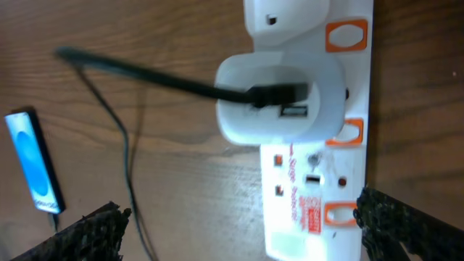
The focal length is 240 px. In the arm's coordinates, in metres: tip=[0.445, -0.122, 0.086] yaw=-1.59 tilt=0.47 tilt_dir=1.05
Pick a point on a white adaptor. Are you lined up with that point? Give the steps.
White adaptor: at (305, 122)
Where the gripper would land: (274, 161)
Gap right in the image ~ 0.022 m
Gap up in the image ~ 0.033 m
Image right, in the arm's axes = (cos(yaw), sin(yaw)) = (cos(-1.59), sin(-1.59)) = (-0.019, -1.000)
Image up, in the arm's axes = (-sin(yaw), cos(yaw)) = (1.000, -0.019)
Move = gap right * image right + gap up * image up = 0.022 * (-0.019, -1.000) + 0.033 * (1.000, -0.019) = (0.033, -0.023) m
New position = tip + move = (0.445, -0.122) + (0.033, -0.023) = (0.478, -0.145) m
Length of the move = sqrt(0.033**2 + (-0.023)**2) = 0.040 m
Lined up (within 0.02 m)? 0.040 >= 0.02, so no
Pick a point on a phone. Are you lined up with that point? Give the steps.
Phone: at (23, 125)
Where the gripper would land: (274, 161)
Gap right in the image ~ -0.366 m
Gap up in the image ~ -0.011 m, after correcting for the viewing angle (in raw pixels, the point is above the landing spot)
Image right, in the arm's axes = (cos(yaw), sin(yaw)) = (cos(-1.59), sin(-1.59)) = (-0.019, -1.000)
Image up, in the arm's axes = (-sin(yaw), cos(yaw)) = (1.000, -0.019)
Move = gap right * image right + gap up * image up = -0.366 * (-0.019, -1.000) + (-0.011) * (1.000, -0.019) = (-0.004, 0.366) m
New position = tip + move = (0.445, -0.122) + (-0.004, 0.366) = (0.441, 0.244) m
Length of the move = sqrt((-0.004)**2 + 0.366**2) = 0.366 m
Lined up (within 0.02 m)? 0.366 >= 0.02, so no
